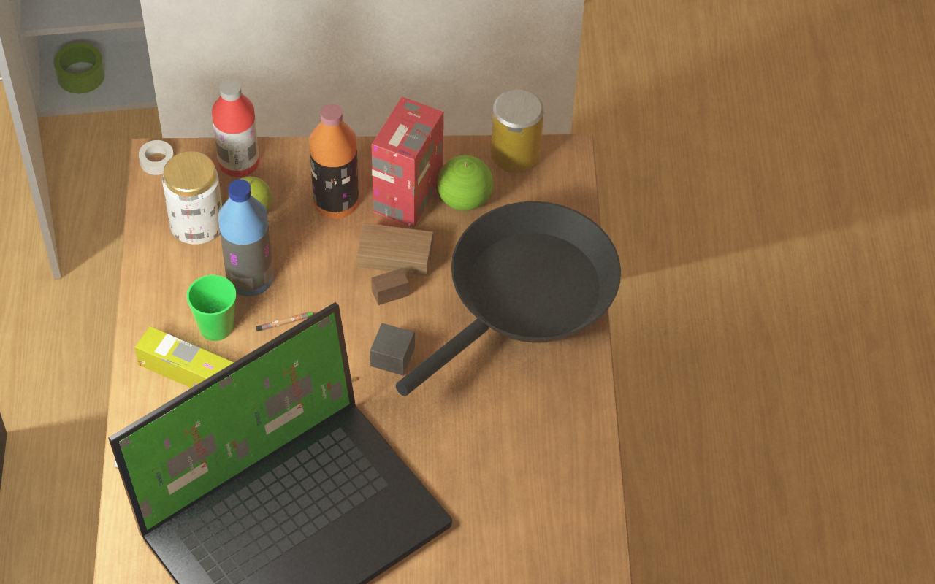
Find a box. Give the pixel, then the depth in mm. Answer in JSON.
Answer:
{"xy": [407, 161], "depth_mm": 2747}

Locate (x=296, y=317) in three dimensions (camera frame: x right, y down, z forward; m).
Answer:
(-0.240, 0.035, 2.762)

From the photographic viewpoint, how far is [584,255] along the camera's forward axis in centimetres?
283.9

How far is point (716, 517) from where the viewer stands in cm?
359.0

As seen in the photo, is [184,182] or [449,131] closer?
[184,182]

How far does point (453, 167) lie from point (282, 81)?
592mm

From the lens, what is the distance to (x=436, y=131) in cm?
278.9

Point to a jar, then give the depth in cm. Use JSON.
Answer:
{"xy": [192, 197], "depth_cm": 274.9}

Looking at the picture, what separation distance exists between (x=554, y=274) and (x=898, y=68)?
168.5 cm

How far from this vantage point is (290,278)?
9.216ft

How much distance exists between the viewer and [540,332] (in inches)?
108.69

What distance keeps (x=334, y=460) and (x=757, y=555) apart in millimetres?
1186

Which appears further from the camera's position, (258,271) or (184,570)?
(258,271)

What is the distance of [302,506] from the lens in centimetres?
258.4

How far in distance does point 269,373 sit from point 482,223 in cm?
46.1

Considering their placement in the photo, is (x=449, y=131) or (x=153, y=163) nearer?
(x=153, y=163)

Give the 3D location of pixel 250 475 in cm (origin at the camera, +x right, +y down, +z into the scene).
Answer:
(-28.7, 24.4, 260.9)

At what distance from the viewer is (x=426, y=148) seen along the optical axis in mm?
2772

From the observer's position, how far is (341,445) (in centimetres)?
263.8
